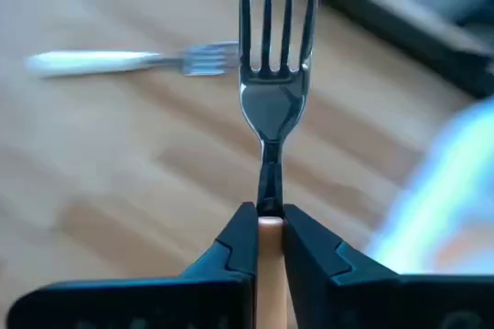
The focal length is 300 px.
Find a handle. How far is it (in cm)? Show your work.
Position in the image: (54, 63)
Opposite edges: (27, 63), (155, 63)
Apparent span = 155 − 27 = 128 px
Actual span ≈ 10.7 cm
Distance from the camera = focal length × actual span / apparent span = 300 × 10.7 / 128 = 25.1 cm
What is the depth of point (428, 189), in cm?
24.1
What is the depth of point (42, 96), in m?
0.244
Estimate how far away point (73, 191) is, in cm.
24.3
